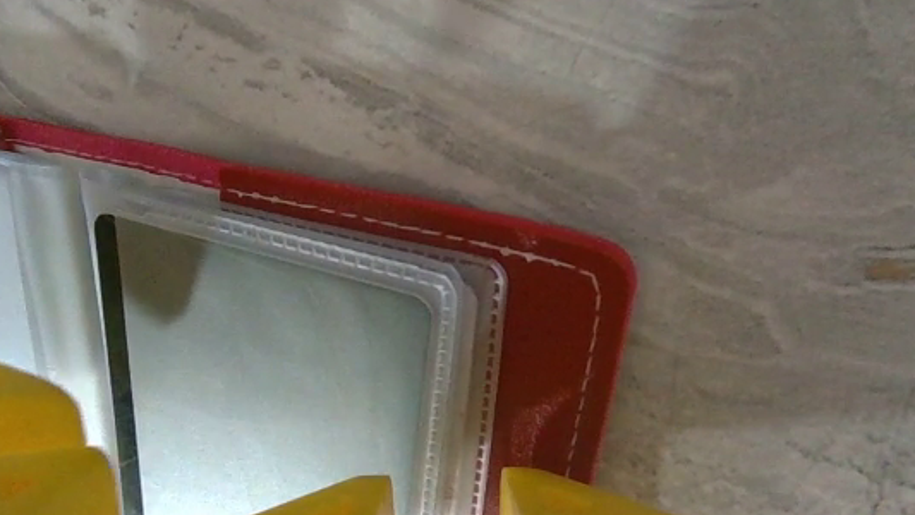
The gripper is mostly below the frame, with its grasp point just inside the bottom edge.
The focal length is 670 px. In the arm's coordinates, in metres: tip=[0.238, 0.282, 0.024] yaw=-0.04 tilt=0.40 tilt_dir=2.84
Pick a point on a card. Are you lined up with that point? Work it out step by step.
Card: at (284, 387)
Going straight down, the gripper lands at: (459, 482)
Offset right in the image ~ -0.027 m
Offset up in the image ~ 0.012 m
Image right, in the arm's axes = (cos(yaw), sin(yaw)) = (cos(-0.04), sin(-0.04)) = (0.999, -0.040)
Image up, in the arm's axes = (-sin(yaw), cos(yaw)) = (0.040, 0.999)
Move = offset right * image right + offset up * image up = -0.027 * (0.999, -0.040) + 0.012 * (0.040, 0.999) = (-0.026, 0.013) m
New position = tip + move = (0.238, 0.282) + (-0.026, 0.013) = (0.212, 0.295) m
Length of the move = sqrt((-0.026)**2 + 0.013**2) = 0.029 m
Lined up (within 0.02 m)? 0.029 >= 0.02, so no
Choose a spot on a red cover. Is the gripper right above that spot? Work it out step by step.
Red cover: at (560, 335)
Going straight down, the gripper lands at: (459, 482)
Offset right in the image ~ 0.014 m
Offset up in the image ~ 0.026 m
Image right, in the arm's axes = (cos(yaw), sin(yaw)) = (cos(-0.04), sin(-0.04)) = (0.999, -0.040)
Image up, in the arm's axes = (-sin(yaw), cos(yaw)) = (0.040, 0.999)
Move = offset right * image right + offset up * image up = 0.014 * (0.999, -0.040) + 0.026 * (0.040, 0.999) = (0.015, 0.025) m
New position = tip + move = (0.238, 0.282) + (0.015, 0.025) = (0.253, 0.307) m
Length of the move = sqrt(0.015**2 + 0.025**2) = 0.029 m
Lined up (within 0.02 m)? 0.029 >= 0.02, so no
